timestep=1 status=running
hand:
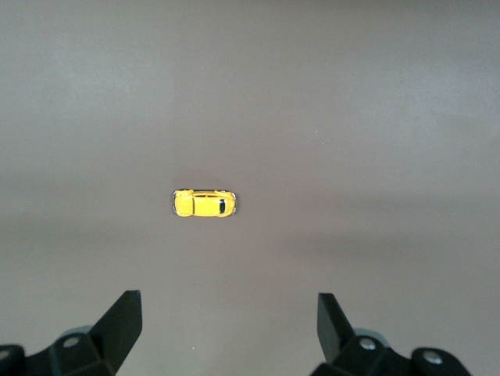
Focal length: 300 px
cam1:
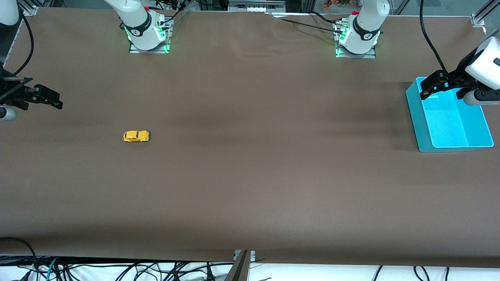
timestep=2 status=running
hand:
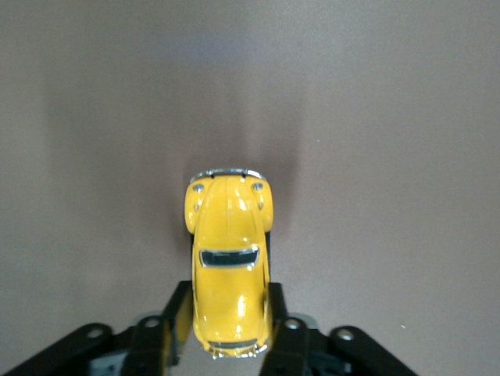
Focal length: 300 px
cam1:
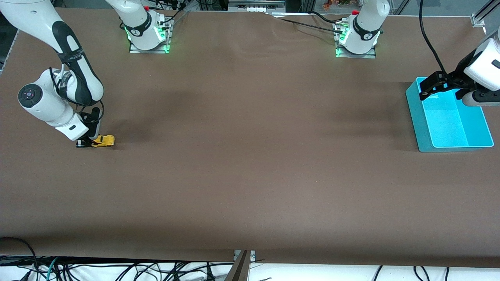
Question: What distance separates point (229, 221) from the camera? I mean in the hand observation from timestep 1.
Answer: Roughly 55.1 centimeters.

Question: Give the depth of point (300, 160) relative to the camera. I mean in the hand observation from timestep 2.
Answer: Roughly 16.6 centimeters.

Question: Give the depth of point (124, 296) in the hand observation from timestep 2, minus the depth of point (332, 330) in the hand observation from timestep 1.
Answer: 5.6 centimeters.

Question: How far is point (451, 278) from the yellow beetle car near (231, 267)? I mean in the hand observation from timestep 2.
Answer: Roughly 14.0 centimeters.

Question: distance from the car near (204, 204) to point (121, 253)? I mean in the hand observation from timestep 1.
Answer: Roughly 19.6 centimeters.

